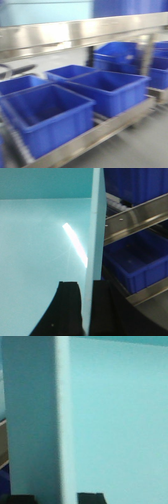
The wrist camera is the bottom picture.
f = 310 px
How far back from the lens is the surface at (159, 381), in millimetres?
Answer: Approximately 253 millimetres.
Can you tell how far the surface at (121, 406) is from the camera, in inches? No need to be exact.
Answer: I'd estimate 9 inches.
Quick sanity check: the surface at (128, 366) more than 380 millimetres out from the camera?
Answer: Nope
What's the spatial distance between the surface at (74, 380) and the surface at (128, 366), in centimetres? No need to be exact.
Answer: Roughly 5 centimetres.
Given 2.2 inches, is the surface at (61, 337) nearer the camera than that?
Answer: Nope
